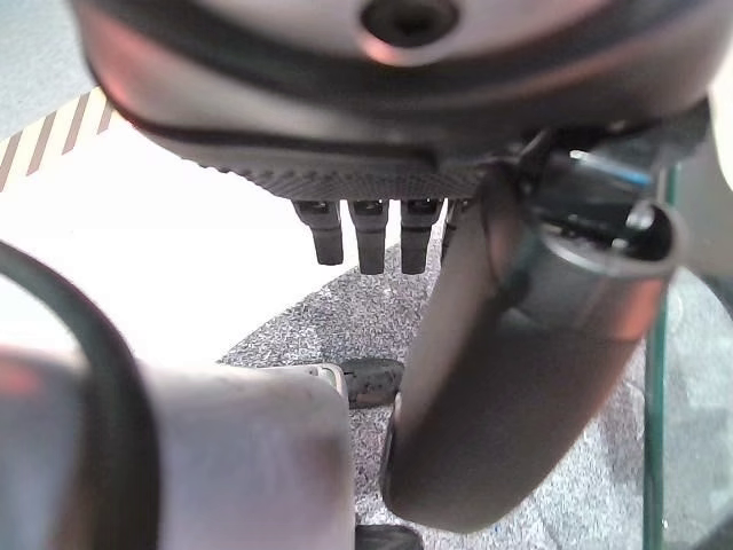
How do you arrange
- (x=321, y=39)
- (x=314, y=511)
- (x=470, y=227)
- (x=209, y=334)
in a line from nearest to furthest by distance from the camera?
(x=321, y=39), (x=470, y=227), (x=314, y=511), (x=209, y=334)

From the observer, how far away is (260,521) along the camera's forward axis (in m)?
0.088

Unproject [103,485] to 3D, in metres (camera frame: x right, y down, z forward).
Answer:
(-0.048, 0.034, 0.059)

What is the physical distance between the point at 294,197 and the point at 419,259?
0.091 m

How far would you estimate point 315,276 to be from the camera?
0.556m

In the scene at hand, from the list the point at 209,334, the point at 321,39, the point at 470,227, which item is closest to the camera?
the point at 321,39

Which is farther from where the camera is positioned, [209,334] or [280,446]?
[209,334]

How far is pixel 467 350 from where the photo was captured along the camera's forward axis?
75mm

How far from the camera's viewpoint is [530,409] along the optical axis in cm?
7.7

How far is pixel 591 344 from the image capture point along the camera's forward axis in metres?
0.065

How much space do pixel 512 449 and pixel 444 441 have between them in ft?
0.056

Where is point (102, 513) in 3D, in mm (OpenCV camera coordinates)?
(-50, 40, 61)

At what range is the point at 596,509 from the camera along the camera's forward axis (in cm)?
53.4

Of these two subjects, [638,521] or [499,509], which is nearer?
[499,509]

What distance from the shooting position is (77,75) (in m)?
0.575

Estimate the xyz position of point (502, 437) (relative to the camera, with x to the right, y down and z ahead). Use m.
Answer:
(0.028, 0.036, 0.083)

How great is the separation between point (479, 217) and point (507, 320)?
2.2cm

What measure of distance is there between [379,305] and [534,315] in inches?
19.80

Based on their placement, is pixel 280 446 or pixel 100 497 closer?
pixel 100 497

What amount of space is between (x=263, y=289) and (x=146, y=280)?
177mm

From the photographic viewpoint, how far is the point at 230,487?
0.077 m

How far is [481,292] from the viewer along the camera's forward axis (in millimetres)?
69
